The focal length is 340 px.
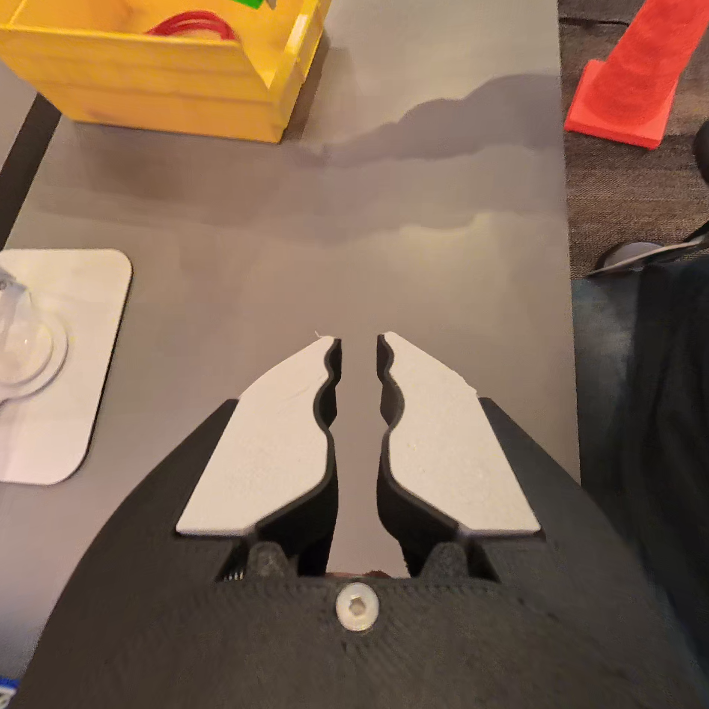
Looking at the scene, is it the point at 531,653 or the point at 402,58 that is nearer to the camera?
the point at 531,653

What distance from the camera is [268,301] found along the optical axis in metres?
0.33

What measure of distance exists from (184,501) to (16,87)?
66.0 cm

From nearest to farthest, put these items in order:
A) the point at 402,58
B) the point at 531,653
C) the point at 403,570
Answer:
1. the point at 531,653
2. the point at 403,570
3. the point at 402,58

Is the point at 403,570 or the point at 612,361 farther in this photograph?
the point at 612,361

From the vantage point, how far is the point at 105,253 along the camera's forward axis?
36.0 centimetres

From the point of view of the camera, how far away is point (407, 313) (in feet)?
1.01

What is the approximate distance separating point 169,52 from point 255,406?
363mm

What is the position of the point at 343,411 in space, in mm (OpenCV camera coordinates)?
(-9, 49, 288)

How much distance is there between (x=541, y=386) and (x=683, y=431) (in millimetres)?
99

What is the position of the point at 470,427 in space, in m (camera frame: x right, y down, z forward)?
(0.029, 0.018, 0.083)

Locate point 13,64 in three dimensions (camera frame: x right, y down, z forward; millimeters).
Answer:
(-336, -284, 359)

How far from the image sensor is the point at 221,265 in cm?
34.4

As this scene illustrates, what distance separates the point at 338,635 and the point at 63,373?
0.39 metres

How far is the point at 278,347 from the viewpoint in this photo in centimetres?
31.2

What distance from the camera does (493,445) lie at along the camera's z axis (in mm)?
78

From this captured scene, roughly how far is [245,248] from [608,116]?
54.48 inches

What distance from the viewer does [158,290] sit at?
34.3 centimetres

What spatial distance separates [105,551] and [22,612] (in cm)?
34.5

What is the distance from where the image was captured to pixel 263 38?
0.43 m

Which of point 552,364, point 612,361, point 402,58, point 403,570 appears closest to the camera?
point 403,570

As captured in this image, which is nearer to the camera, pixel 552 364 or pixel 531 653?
pixel 531 653

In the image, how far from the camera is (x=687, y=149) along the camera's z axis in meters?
1.12
